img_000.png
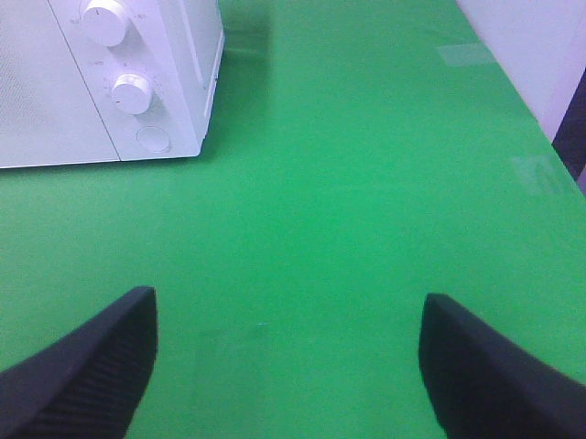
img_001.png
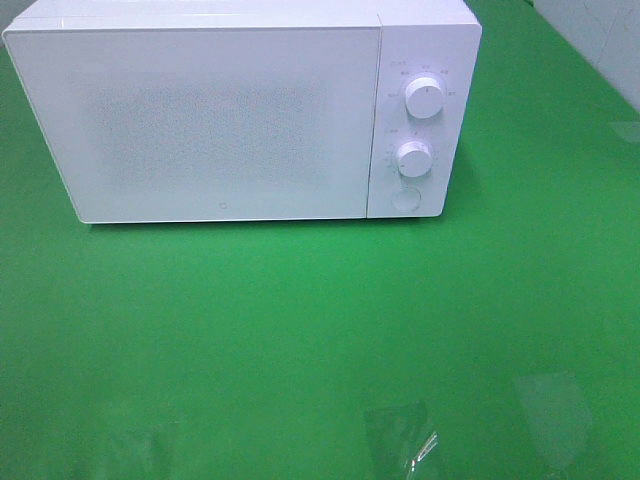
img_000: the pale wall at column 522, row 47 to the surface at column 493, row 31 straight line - 0.079 metres
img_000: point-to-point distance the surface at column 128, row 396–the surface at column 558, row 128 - 0.606 metres
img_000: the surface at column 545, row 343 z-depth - 0.363 metres
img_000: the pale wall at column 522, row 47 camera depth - 0.594 metres
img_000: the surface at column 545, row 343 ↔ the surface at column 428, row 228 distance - 0.138 metres
